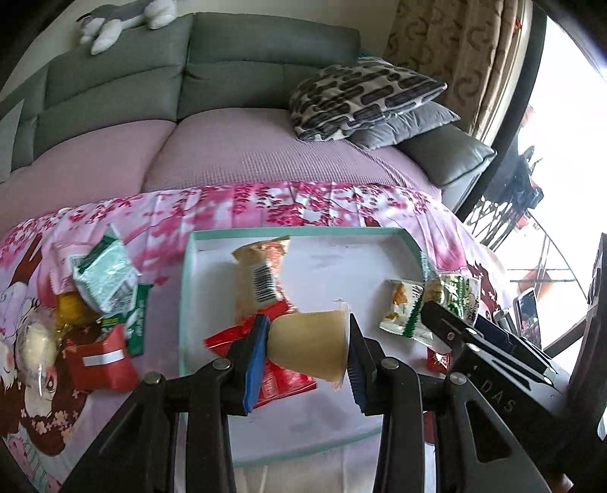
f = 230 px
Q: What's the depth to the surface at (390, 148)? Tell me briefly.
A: About 60.9 cm.
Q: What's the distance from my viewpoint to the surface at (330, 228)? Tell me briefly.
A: I'd say 29.2 cm.
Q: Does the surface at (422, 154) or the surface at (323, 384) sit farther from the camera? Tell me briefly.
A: The surface at (422, 154).
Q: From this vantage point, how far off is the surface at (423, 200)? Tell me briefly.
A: 46.8 cm from the camera.
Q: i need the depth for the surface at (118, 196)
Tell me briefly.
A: It's about 33.9 cm away.
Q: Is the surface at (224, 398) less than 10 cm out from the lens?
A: Yes
